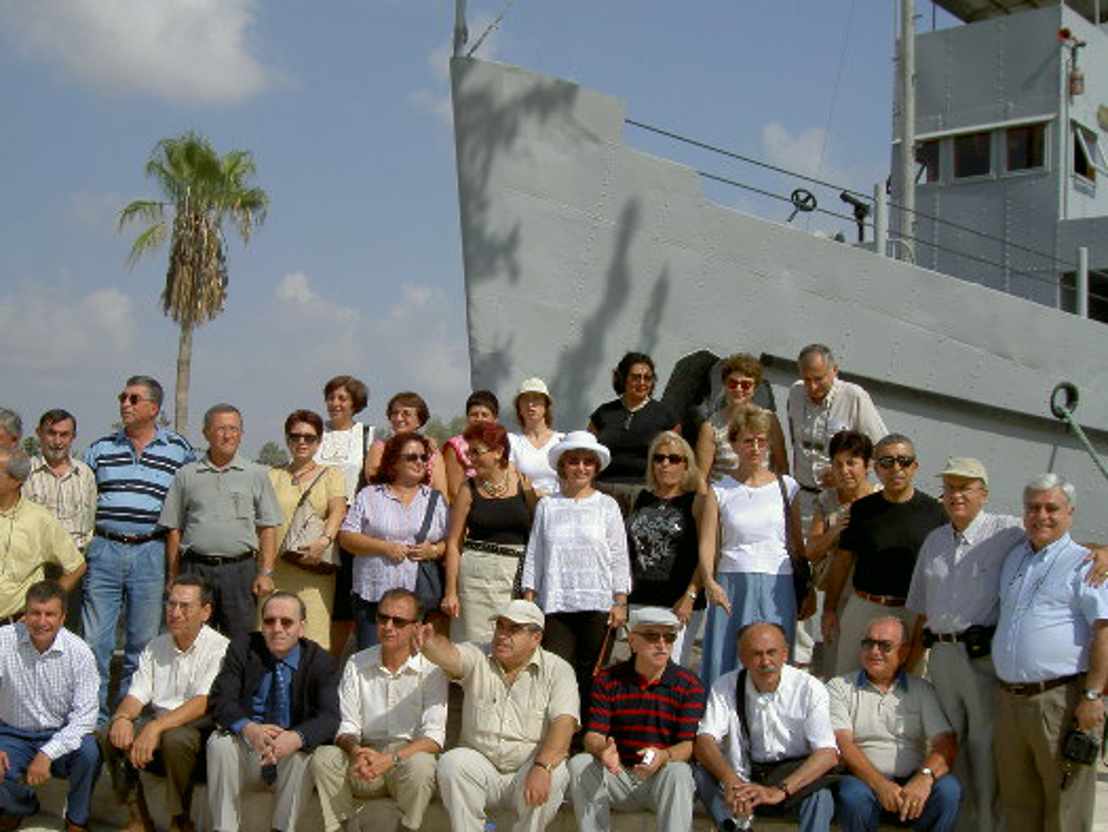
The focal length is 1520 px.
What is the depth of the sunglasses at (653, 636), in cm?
630.0
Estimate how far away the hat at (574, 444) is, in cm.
700.0
